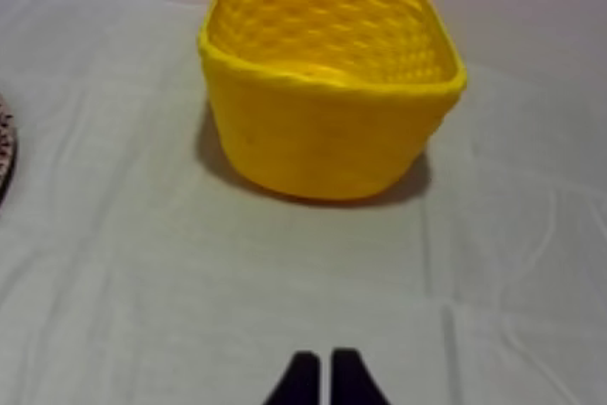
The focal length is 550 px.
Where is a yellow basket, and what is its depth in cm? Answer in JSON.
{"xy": [326, 126], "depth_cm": 32.9}
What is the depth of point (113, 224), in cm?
33.6
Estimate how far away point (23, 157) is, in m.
0.356
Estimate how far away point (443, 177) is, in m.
0.448
